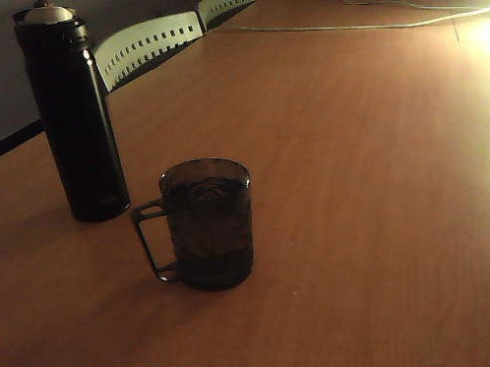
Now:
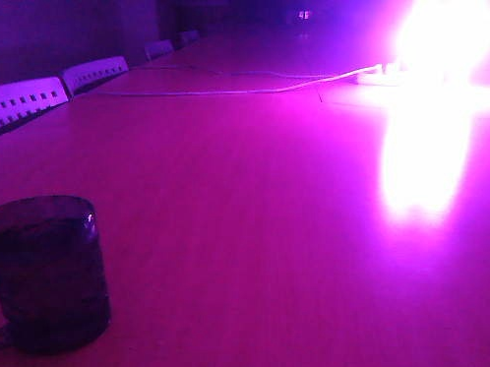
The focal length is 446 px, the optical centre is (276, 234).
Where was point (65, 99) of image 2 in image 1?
[200, 34]
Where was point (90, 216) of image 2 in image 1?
[247, 183]
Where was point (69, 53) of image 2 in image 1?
out of view
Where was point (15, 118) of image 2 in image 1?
[157, 54]
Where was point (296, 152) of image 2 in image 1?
[427, 105]
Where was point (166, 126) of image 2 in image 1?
[295, 68]
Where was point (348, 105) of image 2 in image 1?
[486, 46]
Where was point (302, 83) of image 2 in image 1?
[439, 15]
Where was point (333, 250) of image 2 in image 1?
[457, 221]
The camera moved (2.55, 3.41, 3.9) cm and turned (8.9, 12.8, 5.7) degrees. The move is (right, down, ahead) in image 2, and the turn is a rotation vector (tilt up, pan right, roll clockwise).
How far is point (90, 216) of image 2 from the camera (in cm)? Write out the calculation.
Same point in image 1: (247, 183)
Lens distortion: small
With the camera's turn undone = (247, 183) rotated by (-8.9, -12.8, -5.7) degrees = (142, 260)
Disparity in x = 142 - 90 = 52 px
Pixels from centre = 142 - 276 = -134 px
Depth = (focal length * move right - pixels from centre * move ahead) / disparity = (446 * 2.55 - (-134) * 3.9) / 52 = (1137.3 - (-522.6)) / 52 = 1659.9 / 52 = 31.9 cm
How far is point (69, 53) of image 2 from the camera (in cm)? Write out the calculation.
Same point in image 1: out of view, so can't triangulate
Depth ≈ 368.9 cm
